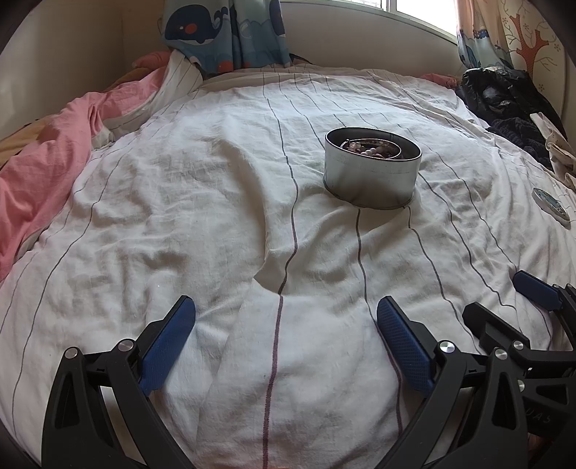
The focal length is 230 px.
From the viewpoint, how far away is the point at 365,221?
0.555 feet

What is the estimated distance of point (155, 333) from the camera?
73mm

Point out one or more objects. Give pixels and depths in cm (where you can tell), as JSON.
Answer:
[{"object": "round lid", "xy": [551, 206]}, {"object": "pink blanket", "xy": [41, 173]}, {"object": "whale-print curtain", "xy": [224, 33]}, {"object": "round metal tin", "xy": [372, 173], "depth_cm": 17.3}]

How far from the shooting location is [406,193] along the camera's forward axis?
0.188m

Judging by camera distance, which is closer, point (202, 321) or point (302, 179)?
point (202, 321)

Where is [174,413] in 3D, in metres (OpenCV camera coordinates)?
(-0.047, 0.075, 0.063)

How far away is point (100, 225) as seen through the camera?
0.548 ft

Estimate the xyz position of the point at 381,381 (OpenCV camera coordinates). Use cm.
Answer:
(4.0, 6.3, 7.6)

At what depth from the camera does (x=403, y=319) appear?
84 mm

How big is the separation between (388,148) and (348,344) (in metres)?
0.203

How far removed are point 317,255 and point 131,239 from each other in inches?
5.59

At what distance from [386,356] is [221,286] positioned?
93 mm

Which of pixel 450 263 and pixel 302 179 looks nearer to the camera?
pixel 450 263

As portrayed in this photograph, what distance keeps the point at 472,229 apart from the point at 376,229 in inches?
4.52

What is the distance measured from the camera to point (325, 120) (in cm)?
35.9

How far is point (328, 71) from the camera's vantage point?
0.781m

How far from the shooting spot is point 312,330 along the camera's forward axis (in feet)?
0.330

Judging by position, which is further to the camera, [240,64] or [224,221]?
[240,64]
